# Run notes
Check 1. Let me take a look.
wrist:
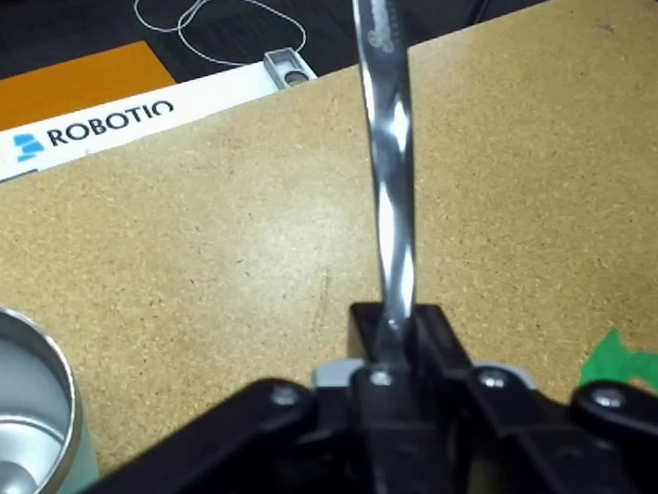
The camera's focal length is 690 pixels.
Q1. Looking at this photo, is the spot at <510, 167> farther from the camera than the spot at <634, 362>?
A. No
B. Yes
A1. B

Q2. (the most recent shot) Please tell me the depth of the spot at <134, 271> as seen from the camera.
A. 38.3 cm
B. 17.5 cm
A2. A

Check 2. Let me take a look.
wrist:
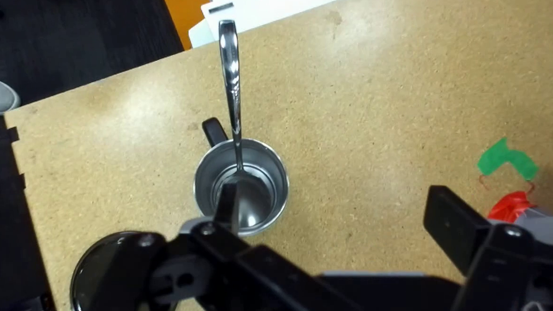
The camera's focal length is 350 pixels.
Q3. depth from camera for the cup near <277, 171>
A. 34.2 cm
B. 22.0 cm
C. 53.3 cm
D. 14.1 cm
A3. A

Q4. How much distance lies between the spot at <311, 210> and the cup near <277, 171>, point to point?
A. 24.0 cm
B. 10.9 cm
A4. B

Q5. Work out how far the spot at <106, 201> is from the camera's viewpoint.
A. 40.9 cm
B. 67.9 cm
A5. A

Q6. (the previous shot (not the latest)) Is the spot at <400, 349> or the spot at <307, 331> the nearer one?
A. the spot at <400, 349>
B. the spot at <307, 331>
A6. A

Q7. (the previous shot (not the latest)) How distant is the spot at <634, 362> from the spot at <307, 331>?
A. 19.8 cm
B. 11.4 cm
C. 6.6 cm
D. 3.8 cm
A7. A

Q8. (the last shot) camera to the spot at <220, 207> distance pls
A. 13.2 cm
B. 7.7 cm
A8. A

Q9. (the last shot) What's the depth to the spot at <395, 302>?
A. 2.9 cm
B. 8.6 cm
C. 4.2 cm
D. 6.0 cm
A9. B

